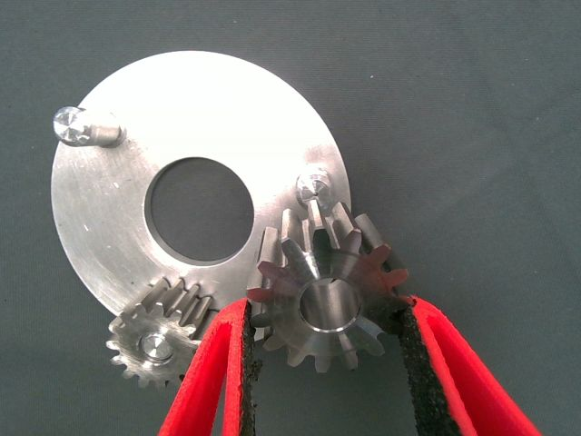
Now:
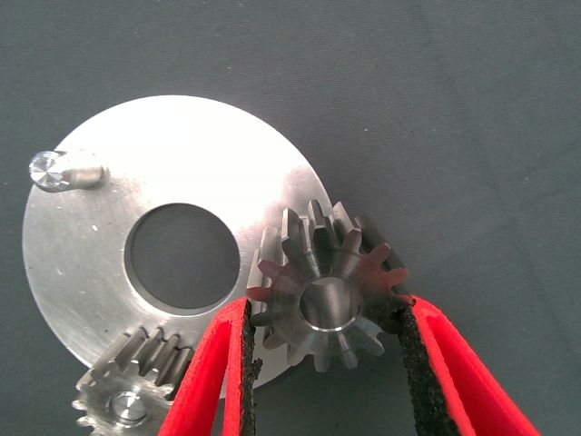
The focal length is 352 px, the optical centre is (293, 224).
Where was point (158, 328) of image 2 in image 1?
[179, 278]
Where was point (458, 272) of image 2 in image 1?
[469, 216]
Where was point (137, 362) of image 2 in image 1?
[161, 305]
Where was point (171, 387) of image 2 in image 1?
[193, 327]
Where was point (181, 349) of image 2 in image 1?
[201, 298]
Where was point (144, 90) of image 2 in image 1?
[155, 49]
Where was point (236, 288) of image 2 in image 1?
[251, 238]
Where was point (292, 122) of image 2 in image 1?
[299, 72]
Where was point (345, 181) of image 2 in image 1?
[353, 129]
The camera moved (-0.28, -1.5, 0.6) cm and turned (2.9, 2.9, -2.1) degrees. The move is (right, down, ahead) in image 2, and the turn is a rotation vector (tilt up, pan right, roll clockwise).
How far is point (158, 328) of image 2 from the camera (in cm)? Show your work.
In image 1: (179, 278)
Lens distortion: small
Corrected for the turn = (179, 278) rotated by (-2.9, -2.9, 2.1) degrees = (156, 293)
Parallax in y = 293 - 328 = -35 px
Pixels from centre = 293 - 224 = 69 px
Depth = (focal length × move down - pixels from centre × move ahead) / parallax = (352 × (-1.5) - 69 × 0.6) / (-35) = (-528 - 41.4) / (-35) = -569.4 / (-35) = 16.3 cm
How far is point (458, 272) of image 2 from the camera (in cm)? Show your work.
In image 1: (469, 216)
Lens distortion: small
Corrected for the turn = (469, 216) rotated by (-2.9, -2.9, 2.1) degrees = (447, 240)
Parallax in y = 240 - 272 = -32 px
Pixels from centre = 240 - 224 = 16 px
Depth = (focal length × move down - pixels from centre × move ahead) / parallax = (352 × (-1.5) - 16 × 0.6) / (-32) = (-528 - 9.6) / (-32) = -537.6 / (-32) = 16.8 cm
